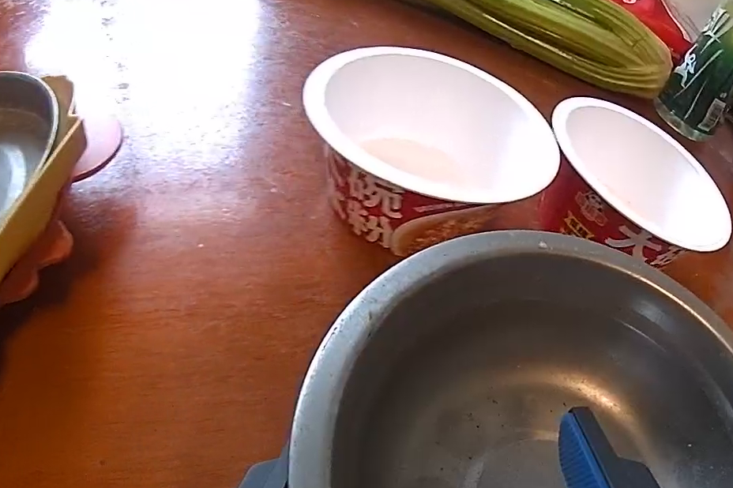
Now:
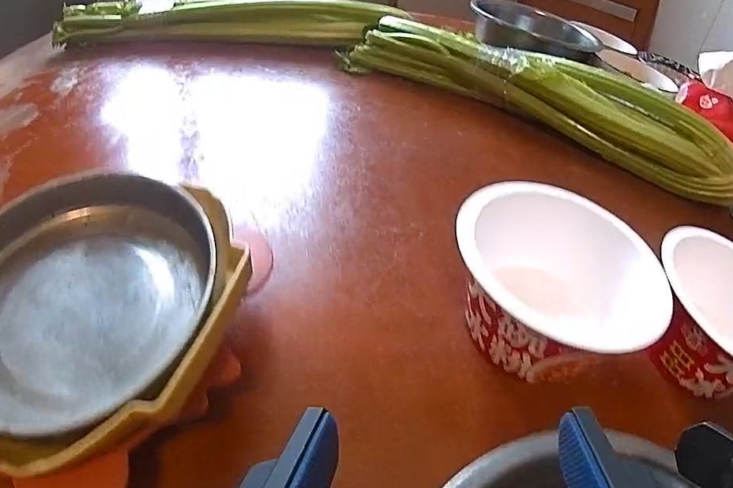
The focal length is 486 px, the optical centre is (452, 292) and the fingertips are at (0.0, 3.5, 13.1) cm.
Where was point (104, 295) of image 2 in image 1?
out of view
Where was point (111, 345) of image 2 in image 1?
out of view
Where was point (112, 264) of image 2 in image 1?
out of view
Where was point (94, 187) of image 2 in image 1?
out of view
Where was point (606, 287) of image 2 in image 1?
[491, 154]
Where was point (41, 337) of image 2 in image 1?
out of view
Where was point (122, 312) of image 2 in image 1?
out of view
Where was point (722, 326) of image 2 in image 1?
[628, 199]
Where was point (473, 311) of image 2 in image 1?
[330, 178]
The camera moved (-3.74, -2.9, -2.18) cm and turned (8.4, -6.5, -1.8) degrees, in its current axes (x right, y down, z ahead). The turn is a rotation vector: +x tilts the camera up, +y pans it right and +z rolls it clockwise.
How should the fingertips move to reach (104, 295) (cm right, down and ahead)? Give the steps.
Same point in image 1: out of view, so can't triangulate
Depth by eye ~ 16.8 cm
Right of the camera ~ -14.8 cm
Down from the camera ~ 0.1 cm
Offset = (right, down, depth) - fingertips = (-14.8, 0.1, 16.8) - (0.0, 3.5, 13.1) = (-14.8, -3.4, 3.7) cm
Between the fingers? no
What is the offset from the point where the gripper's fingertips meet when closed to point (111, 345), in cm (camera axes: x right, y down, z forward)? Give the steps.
Same point in image 1: out of view, so can't triangulate
Depth by eye ~ 15.6 cm
Right of the camera ~ -13.4 cm
Down from the camera ~ 2.1 cm
Offset = (right, down, depth) - fingertips = (-13.4, 2.1, 15.6) - (0.0, 3.5, 13.1) = (-13.4, -1.4, 2.5) cm
Between the fingers? no
